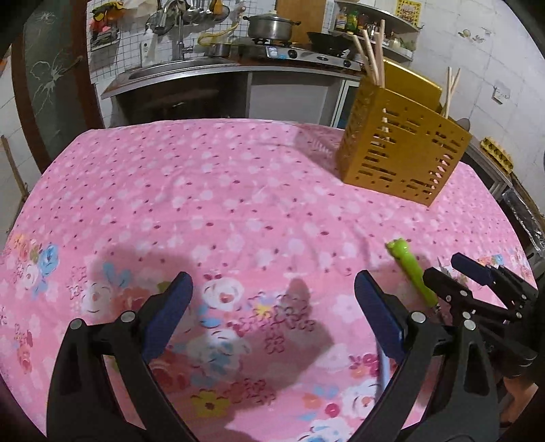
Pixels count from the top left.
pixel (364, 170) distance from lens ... 23 centimetres
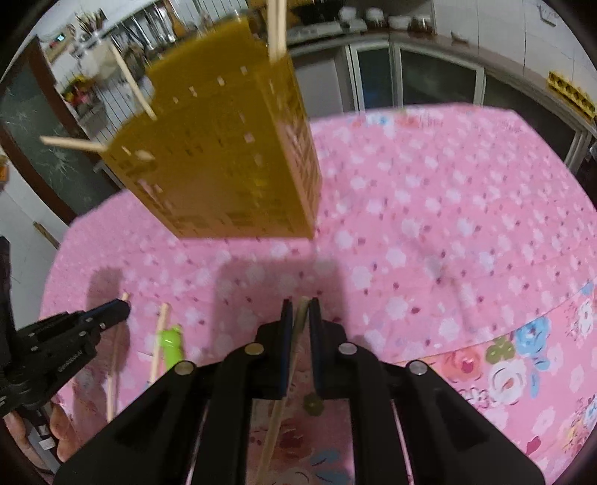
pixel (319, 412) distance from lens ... 11 centimetres
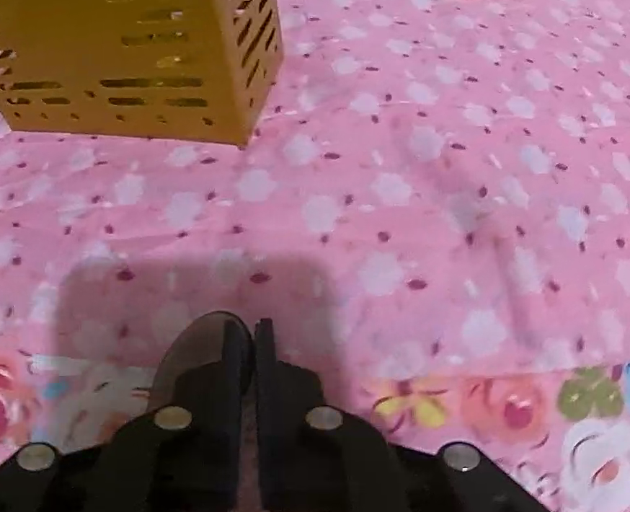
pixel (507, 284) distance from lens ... 14 centimetres
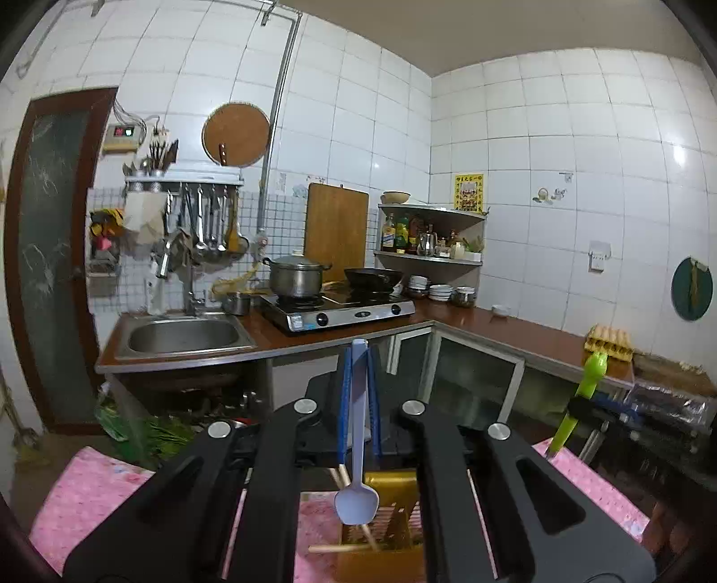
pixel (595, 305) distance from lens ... 115 centimetres
